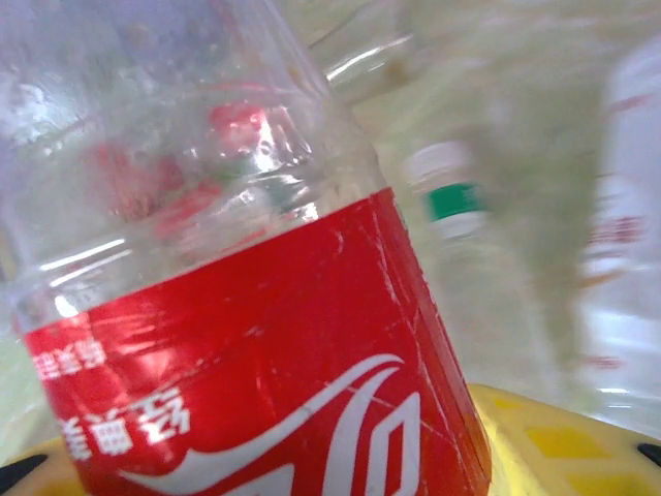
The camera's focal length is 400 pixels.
What's the camera's distance to the surface at <587, 172>? Report lengths in cm. Roughly is fine.

The surface at <587, 172> has a depth from the camera of 24 cm.

What's the camera's distance to the surface at <489, 376>? Report lengths in cm. Roughly is fine.

The surface at <489, 376> has a depth from the camera of 24 cm.

What's the camera's distance to the surface at <627, 91>? Report lengths in cm. Roughly is fine.

The surface at <627, 91> has a depth from the camera of 19 cm.

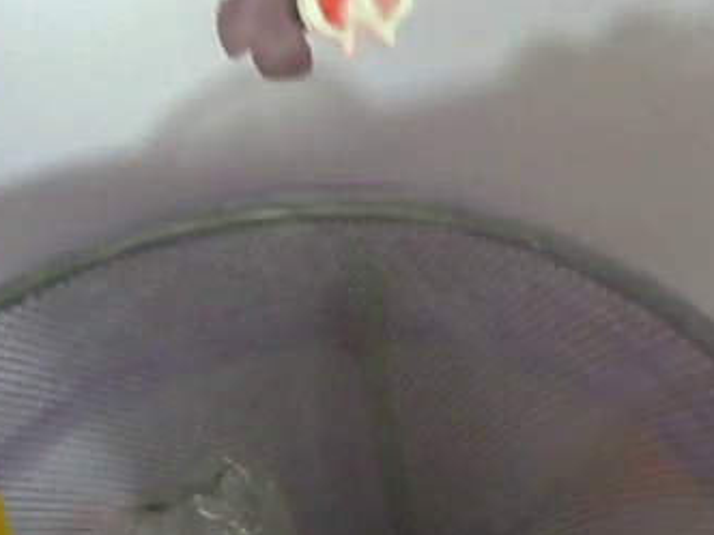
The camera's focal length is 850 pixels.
What's the camera's distance to the bin at <375, 327>? Report lengths in cm. Roughly is fine.

The bin at <375, 327> has a depth from the camera of 29 cm.

What's the camera's distance to the back wall at <592, 110>? Report lengths in cm. Roughly is fine.

The back wall at <592, 110> has a depth from the camera of 27 cm.

What's the camera's distance to the surface at <155, 271>? Report lengths in cm. Roughly is fine.

The surface at <155, 271> has a depth from the camera of 27 cm.

